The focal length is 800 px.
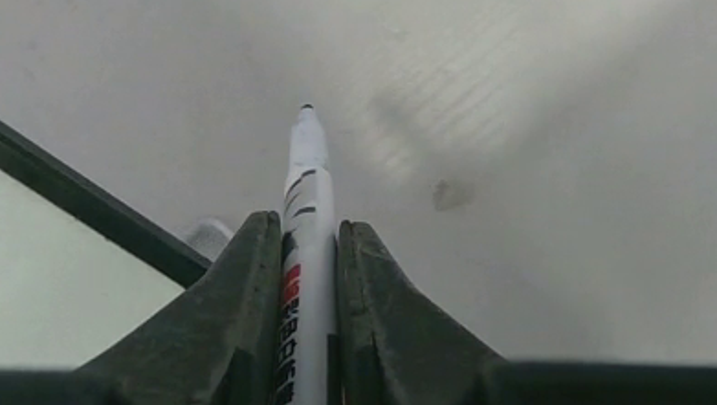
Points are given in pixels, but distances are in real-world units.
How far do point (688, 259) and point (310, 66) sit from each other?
0.116 meters

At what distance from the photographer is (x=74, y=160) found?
0.828ft

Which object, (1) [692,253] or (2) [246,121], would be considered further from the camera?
(2) [246,121]

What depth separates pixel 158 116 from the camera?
0.800ft

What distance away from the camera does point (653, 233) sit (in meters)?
0.215

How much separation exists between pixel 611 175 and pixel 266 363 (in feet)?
0.470

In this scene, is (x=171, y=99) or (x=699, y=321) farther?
(x=171, y=99)

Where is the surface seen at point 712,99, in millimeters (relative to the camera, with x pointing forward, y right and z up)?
(208, 91, 27)

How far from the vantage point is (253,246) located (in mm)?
124

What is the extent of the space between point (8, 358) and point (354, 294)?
20.3 centimetres

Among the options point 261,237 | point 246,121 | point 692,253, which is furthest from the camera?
point 246,121

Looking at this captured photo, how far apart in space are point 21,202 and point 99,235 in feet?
0.103

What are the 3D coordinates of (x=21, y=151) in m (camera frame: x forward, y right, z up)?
(0.257, -0.112, 0.017)

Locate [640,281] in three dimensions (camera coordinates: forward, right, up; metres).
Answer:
(0.217, 0.075, -0.021)

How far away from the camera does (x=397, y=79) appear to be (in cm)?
22.6

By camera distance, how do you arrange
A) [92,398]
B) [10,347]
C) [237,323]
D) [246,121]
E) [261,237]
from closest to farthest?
[92,398] < [237,323] < [261,237] < [246,121] < [10,347]

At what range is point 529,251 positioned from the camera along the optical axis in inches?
8.78

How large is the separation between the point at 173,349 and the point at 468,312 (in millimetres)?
152

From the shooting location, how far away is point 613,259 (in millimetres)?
218

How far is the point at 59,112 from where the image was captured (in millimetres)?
252

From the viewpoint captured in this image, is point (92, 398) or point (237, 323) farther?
point (237, 323)

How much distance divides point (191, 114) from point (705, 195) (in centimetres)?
14.7

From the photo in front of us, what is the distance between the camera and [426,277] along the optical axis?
0.756 ft
